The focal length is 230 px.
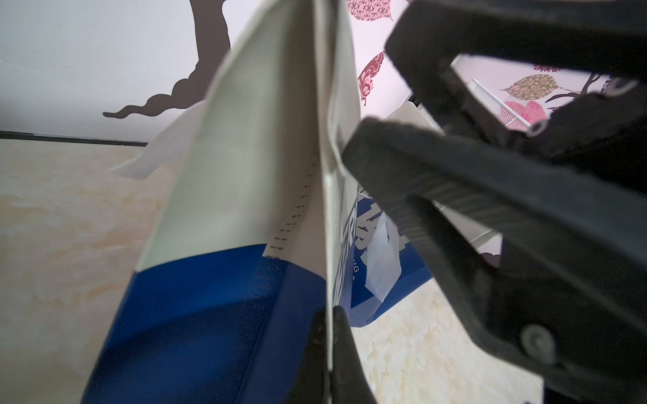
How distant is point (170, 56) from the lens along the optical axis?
0.34 m

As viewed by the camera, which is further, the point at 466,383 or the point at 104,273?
the point at 466,383

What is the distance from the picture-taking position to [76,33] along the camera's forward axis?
10.72 inches

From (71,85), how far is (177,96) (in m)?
0.12

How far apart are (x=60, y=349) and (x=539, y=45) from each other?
341 mm

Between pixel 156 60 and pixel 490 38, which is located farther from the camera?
pixel 156 60

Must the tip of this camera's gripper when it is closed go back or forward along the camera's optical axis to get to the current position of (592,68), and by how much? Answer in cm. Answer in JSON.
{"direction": "back", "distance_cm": 4.7}

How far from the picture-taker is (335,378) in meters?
0.06

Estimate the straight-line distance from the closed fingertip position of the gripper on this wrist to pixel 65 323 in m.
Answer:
0.26

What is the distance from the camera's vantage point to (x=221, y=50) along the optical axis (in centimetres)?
36.8

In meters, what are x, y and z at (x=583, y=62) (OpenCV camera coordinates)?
(0.055, -0.027, 0.048)

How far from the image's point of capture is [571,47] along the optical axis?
0.05 meters

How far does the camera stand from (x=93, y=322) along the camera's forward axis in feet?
0.69

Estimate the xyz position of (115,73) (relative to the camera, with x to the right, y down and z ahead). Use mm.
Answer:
(-296, -158, 317)

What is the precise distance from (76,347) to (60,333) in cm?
1.9

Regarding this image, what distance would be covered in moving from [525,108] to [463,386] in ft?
2.03

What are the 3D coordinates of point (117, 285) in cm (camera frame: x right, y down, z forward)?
(-21.7, 8.9, 23.5)

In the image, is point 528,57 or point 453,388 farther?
point 453,388

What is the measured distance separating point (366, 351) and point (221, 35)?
1.661 feet

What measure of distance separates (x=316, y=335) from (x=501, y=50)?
9.2cm

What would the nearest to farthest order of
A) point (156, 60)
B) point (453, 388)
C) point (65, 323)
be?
point (65, 323) < point (156, 60) < point (453, 388)

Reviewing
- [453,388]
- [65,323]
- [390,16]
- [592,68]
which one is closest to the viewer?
[592,68]

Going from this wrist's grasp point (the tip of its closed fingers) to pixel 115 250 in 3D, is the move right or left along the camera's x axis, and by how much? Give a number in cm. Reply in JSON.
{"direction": "left", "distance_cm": 23.7}

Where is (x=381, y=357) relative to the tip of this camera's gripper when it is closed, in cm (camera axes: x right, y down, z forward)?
(8.4, 18.3, 25.0)

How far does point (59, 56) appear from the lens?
27.8 centimetres

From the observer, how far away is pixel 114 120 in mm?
352

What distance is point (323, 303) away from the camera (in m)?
0.10
